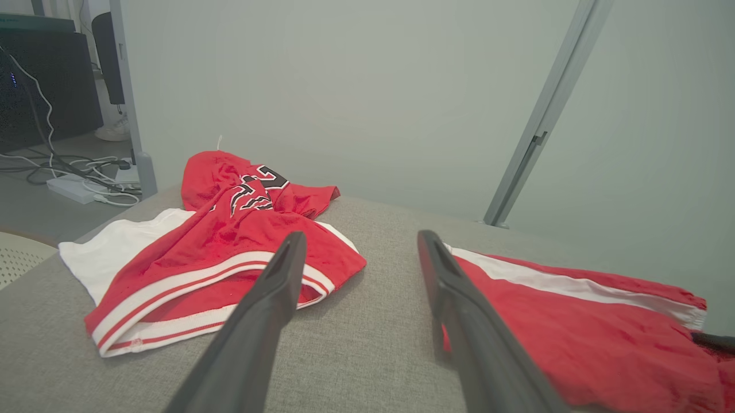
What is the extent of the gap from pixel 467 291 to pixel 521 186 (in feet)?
2.578

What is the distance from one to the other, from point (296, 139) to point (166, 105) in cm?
34.7

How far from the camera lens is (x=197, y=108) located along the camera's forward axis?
713 millimetres

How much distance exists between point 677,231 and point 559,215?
0.350 metres

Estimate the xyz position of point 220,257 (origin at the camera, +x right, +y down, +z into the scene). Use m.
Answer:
(-0.138, 0.053, 0.267)

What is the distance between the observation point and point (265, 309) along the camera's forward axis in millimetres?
71

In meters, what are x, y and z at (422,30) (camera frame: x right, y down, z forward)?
(0.119, -0.365, 0.599)

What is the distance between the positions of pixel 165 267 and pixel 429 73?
0.614 m

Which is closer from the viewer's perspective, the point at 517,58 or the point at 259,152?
the point at 517,58

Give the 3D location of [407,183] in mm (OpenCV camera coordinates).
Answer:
(109, -47, 766)

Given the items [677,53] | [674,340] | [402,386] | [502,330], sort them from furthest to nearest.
[677,53]
[674,340]
[402,386]
[502,330]

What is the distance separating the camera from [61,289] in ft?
0.744

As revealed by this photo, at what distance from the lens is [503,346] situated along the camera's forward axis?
6.0cm

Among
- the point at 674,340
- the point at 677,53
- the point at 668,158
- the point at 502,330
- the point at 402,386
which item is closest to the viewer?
the point at 502,330

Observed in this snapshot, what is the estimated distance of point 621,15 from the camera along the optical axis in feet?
1.830

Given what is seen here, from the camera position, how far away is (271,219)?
0.287 meters

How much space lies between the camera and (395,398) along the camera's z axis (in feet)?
0.642

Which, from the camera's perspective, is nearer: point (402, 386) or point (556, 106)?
point (402, 386)

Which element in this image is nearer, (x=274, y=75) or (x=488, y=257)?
(x=488, y=257)

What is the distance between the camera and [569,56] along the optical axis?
60.3 cm

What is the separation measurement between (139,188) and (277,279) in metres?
1.353

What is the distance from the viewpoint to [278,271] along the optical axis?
8.6 cm

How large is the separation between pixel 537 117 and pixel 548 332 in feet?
1.911
